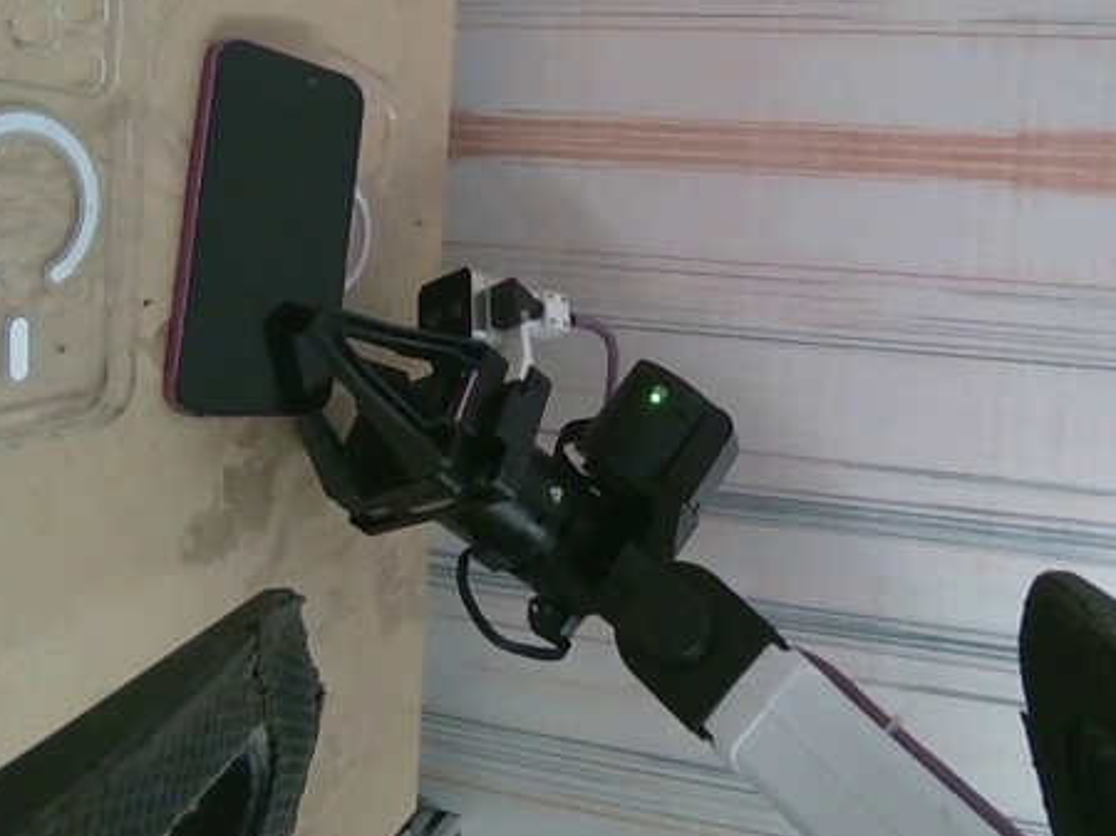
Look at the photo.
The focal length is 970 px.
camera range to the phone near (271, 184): 39.5 cm.
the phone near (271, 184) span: 14.9 cm.
